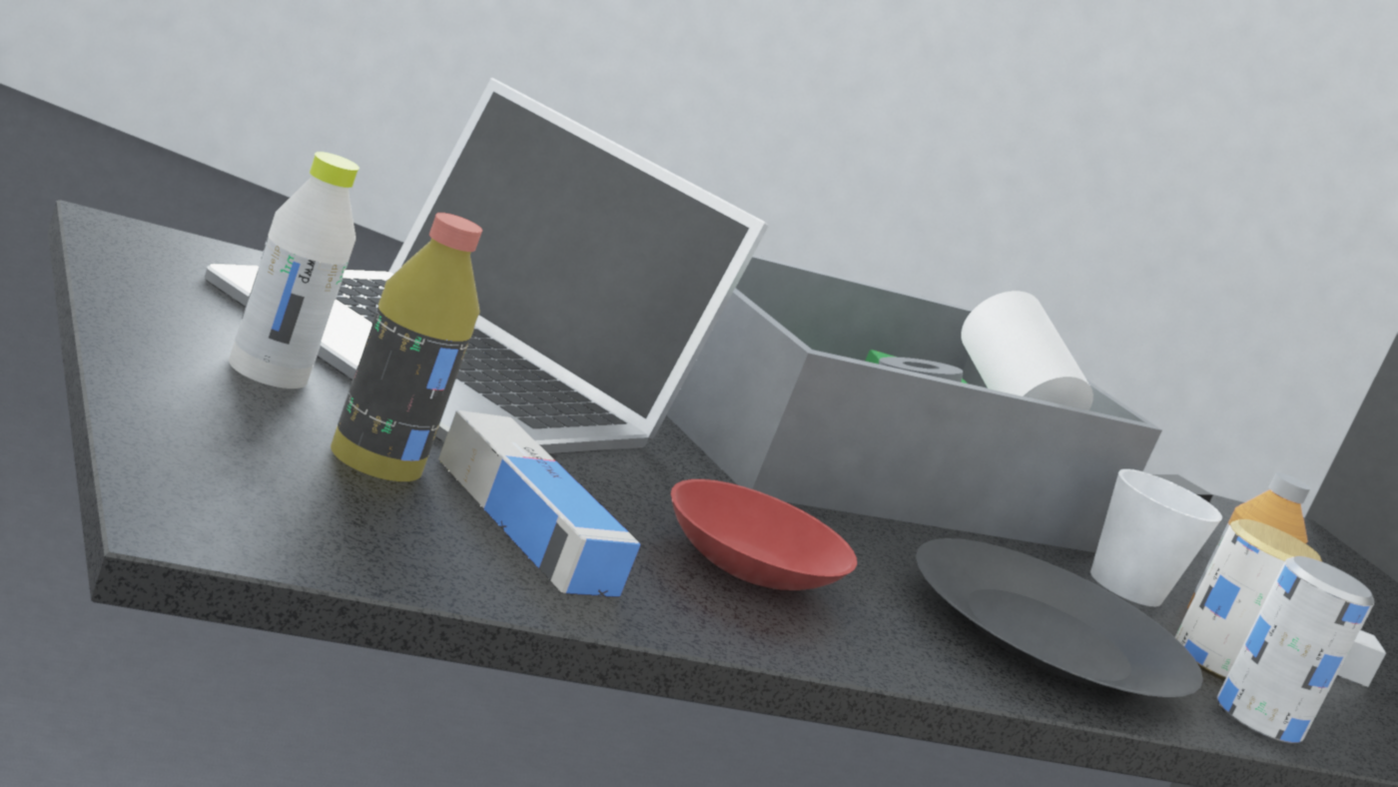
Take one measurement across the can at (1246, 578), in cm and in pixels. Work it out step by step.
Real size: about 11.6 cm
Edge pixels: (1188, 650), (1284, 532)
Size in pixels = sqrt((1284 - 1188)^2 + (650 - 532)^2) = 152 px
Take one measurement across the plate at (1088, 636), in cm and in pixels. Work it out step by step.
Real size: about 21.9 cm
Edge pixels: (918, 551), (1196, 690)
Size in pixels = sqrt((1196 - 918)^2 + (690 - 551)^2) = 311 px
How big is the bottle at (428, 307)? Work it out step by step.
Real size: about 17.2 cm
Edge pixels: (370, 475), (460, 217)
Size in pixels = sqrt((460 - 370)^2 + (475 - 217)^2) = 273 px
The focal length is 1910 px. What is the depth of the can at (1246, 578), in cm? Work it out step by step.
Distance = focal length * real size / size in pixels = 1910 * 11.6 / 152 = 145.8 cm
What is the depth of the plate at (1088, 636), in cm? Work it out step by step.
Distance = focal length * real size / size in pixels = 1910 * 21.9 / 311 = 134.5 cm
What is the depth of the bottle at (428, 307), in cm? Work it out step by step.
Distance = focal length * real size / size in pixels = 1910 * 17.2 / 273 = 120.3 cm
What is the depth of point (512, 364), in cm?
148.4
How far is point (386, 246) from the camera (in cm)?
443.8
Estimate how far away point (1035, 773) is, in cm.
297.6
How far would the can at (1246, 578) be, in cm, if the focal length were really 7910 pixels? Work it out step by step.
Distance = focal length * real size / size in pixels = 7910 * 11.6 / 152 = 603.7 cm
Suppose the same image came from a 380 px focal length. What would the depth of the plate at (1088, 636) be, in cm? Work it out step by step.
Distance = focal length * real size / size in pixels = 380 * 21.9 / 311 = 26.8 cm
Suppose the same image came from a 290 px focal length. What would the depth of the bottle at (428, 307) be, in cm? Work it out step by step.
Distance = focal length * real size / size in pixels = 290 * 17.2 / 273 = 18.3 cm
